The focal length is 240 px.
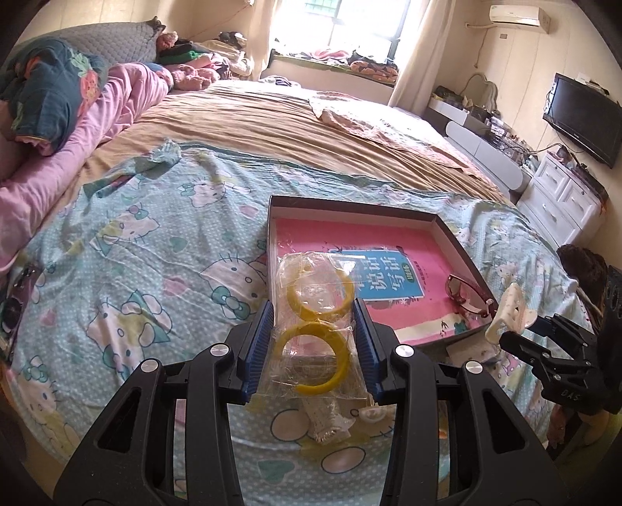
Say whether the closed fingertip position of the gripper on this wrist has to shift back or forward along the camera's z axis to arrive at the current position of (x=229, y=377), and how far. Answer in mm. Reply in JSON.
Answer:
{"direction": "back", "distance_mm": 62}

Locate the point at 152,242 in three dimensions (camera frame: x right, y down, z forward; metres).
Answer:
(-0.213, -0.009, 0.271)

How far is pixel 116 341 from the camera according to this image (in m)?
0.161

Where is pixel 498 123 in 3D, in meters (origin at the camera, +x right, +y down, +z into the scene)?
(1.772, -1.180, 1.494)

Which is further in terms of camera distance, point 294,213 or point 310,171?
point 310,171

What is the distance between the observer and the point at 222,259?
27.1 centimetres

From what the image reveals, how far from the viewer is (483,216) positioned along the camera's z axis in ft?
1.688

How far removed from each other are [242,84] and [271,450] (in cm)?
173.0

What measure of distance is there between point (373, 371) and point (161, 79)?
4.467 feet

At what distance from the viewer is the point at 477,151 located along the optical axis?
1.566 metres

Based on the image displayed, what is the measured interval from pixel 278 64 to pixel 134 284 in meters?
2.847

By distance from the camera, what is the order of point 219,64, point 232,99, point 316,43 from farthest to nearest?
point 316,43
point 219,64
point 232,99

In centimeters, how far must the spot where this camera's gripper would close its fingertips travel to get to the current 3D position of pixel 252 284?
14.3

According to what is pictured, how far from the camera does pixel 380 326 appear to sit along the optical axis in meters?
0.094

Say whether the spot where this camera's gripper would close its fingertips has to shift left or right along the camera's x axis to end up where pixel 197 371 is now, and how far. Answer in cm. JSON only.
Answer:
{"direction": "left", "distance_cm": 3.7}

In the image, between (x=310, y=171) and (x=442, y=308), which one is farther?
(x=310, y=171)

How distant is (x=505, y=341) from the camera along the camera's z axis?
14.2cm

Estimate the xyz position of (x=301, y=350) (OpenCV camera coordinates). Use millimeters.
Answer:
(-4, 48, 106)

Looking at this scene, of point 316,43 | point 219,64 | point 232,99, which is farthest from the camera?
point 316,43

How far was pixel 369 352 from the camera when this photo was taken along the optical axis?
0.269ft

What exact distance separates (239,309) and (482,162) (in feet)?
6.942

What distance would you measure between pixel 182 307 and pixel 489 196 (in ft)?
3.054

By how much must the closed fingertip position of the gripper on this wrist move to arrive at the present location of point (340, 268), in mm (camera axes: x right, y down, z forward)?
(17, -24, 1)

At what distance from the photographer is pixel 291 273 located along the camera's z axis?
0.421 feet

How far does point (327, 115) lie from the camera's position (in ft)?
2.526

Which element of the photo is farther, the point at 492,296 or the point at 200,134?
the point at 200,134

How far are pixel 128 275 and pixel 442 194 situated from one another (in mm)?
664
